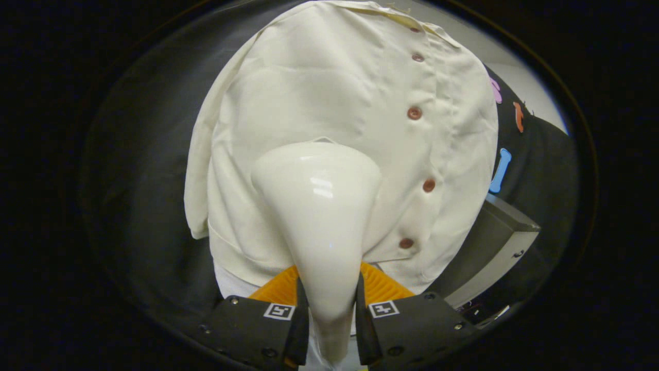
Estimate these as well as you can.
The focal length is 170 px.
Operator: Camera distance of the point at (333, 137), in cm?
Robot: 14.4 centimetres.
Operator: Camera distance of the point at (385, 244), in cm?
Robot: 16.0 centimetres.
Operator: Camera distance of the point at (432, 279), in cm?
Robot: 17.5 centimetres.
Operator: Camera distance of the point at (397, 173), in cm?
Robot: 15.0 centimetres.
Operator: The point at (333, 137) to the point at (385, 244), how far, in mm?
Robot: 133 millimetres.
